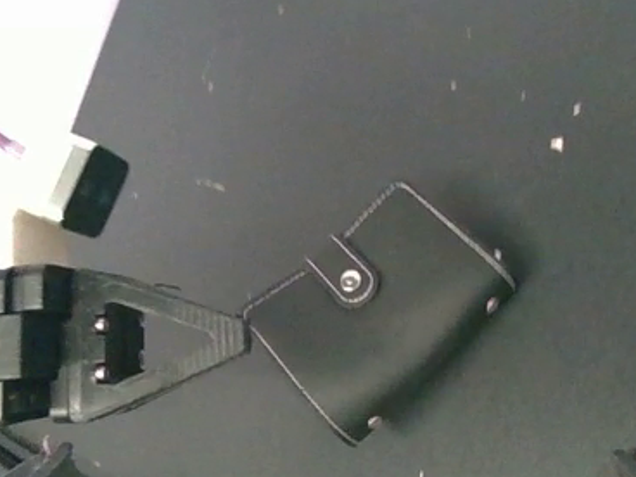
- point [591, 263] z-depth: 27.7 cm
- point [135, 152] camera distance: 62.4 cm
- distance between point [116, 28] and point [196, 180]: 34.0 cm
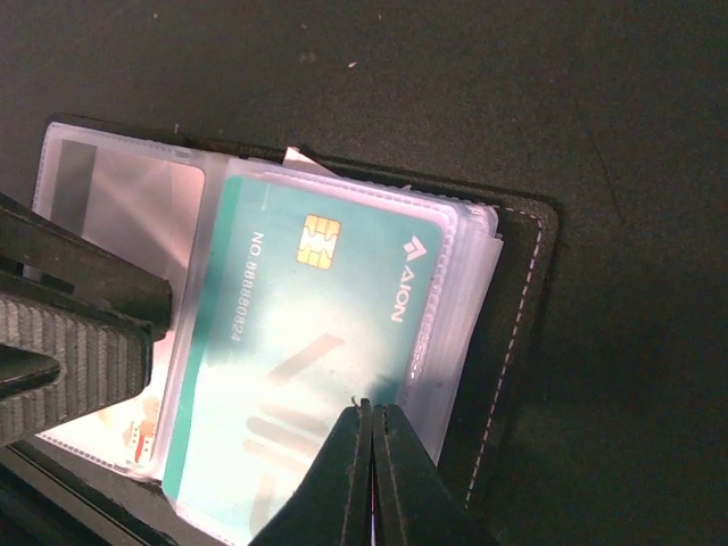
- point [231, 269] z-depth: 10.6 cm
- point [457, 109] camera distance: 10.2 cm
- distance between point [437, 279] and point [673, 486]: 6.3 cm
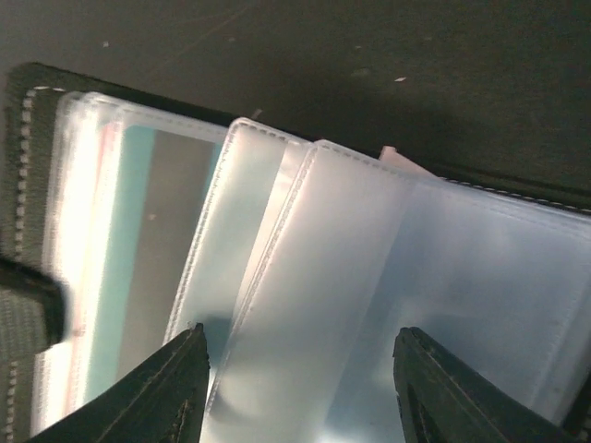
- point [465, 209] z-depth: 8.9 cm
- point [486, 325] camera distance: 8.9 cm
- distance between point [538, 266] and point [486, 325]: 1.9 cm
